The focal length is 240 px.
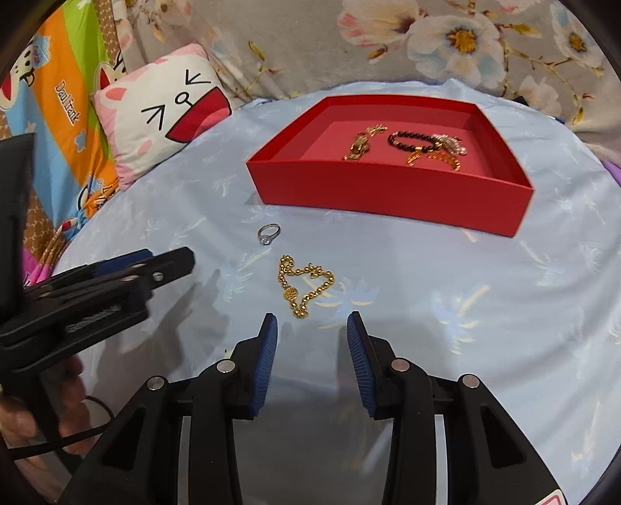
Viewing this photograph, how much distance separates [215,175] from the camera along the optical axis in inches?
12.44

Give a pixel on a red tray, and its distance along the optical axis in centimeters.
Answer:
(388, 190), 16.9 centimeters

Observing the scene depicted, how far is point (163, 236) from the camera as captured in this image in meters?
0.243

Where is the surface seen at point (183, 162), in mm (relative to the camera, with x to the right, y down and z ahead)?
(-260, -199, 407)

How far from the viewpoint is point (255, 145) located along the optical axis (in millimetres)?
356

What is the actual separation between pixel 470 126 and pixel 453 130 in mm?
33

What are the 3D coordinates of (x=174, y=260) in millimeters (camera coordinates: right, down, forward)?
(-84, -1, 131)

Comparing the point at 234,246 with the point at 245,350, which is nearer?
the point at 245,350

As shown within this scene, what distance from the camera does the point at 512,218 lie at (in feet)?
0.440

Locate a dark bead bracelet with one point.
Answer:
(408, 142)

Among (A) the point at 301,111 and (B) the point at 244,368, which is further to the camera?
(A) the point at 301,111

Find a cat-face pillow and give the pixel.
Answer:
(167, 109)

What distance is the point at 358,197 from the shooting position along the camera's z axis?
0.186m

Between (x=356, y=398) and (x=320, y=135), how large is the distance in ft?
1.104

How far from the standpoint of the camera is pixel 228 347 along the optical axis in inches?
5.59

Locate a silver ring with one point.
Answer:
(269,233)

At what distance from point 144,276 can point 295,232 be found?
12.4 centimetres

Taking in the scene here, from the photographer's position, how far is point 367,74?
42.1cm

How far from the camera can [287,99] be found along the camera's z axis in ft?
1.602

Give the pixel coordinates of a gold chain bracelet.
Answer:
(305, 286)

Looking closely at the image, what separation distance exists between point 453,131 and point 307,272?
31.2cm

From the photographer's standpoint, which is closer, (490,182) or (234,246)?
(490,182)
